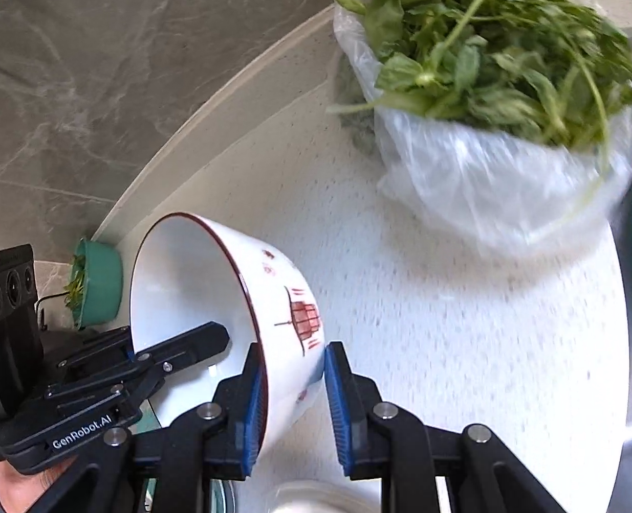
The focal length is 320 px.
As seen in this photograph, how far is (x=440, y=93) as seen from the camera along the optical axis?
113 millimetres

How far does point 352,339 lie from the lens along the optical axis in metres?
0.216

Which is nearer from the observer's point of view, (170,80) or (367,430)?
(367,430)

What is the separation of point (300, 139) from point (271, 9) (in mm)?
121

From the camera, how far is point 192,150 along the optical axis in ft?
1.088

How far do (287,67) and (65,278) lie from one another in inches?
31.59

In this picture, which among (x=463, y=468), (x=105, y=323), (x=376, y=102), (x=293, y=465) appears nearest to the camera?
(x=463, y=468)

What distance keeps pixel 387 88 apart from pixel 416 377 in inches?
6.54

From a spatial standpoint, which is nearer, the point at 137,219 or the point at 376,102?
the point at 376,102

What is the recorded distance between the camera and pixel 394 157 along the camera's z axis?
15.5 centimetres

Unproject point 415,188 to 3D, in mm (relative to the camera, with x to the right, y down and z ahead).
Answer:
(49, -34, 147)

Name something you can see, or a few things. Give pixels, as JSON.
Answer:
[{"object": "red-rimmed bowl", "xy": [211, 306]}]

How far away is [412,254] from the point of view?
7.75 inches

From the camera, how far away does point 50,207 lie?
1.257ft

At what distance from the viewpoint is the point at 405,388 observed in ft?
0.609

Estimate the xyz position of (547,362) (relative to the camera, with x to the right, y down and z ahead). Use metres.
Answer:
(0.133, 0.058, 0.134)

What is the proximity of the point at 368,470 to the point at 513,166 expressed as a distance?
12.1 centimetres

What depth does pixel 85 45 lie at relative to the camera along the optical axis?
0.160 meters
